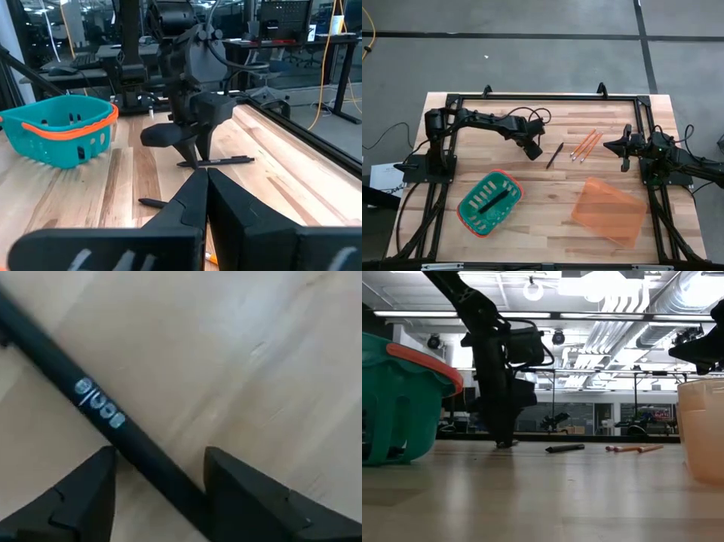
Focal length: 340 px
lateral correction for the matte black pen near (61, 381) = left
